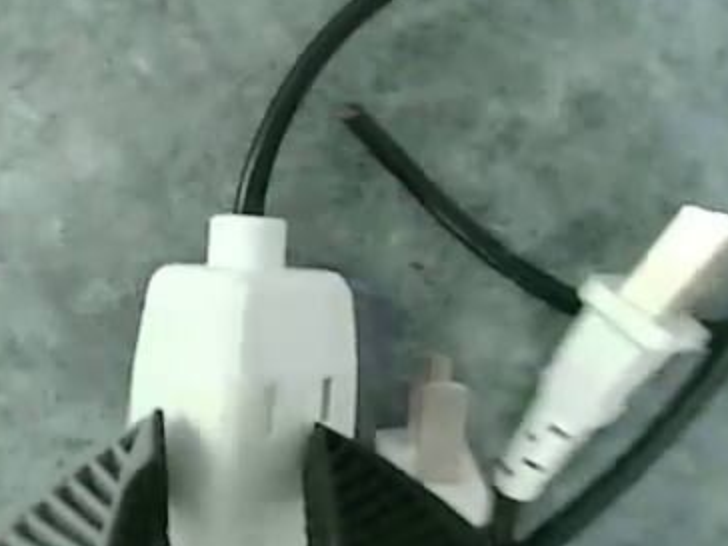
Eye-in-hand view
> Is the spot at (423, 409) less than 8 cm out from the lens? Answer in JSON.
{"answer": false}
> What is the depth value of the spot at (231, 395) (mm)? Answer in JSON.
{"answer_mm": 112}
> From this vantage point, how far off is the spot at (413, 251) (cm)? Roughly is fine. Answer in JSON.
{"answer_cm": 14}
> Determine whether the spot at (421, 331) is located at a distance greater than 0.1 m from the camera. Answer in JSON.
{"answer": true}
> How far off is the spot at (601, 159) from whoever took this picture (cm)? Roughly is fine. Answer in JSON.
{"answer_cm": 15}
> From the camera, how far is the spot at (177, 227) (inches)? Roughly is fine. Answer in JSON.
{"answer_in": 5}
